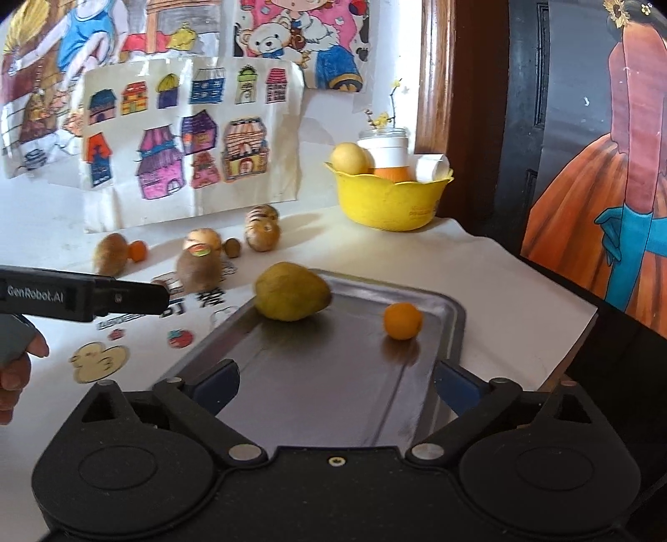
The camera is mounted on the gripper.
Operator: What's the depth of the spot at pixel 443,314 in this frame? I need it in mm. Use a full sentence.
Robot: The depth of the spot at pixel 443,314 is 295mm.
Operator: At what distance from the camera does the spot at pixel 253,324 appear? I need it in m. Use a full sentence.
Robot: The spot at pixel 253,324 has a depth from the camera of 0.286m.
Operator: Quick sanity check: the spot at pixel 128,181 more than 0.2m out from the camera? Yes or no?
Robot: yes
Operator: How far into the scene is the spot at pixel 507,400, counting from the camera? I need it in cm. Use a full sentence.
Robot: The distance from the camera to the spot at pixel 507,400 is 7.3cm.
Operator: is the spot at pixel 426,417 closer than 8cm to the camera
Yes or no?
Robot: no
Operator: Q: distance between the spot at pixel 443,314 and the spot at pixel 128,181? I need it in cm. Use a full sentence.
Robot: The spot at pixel 128,181 lies at a distance from the spot at pixel 443,314 of about 46.1cm.
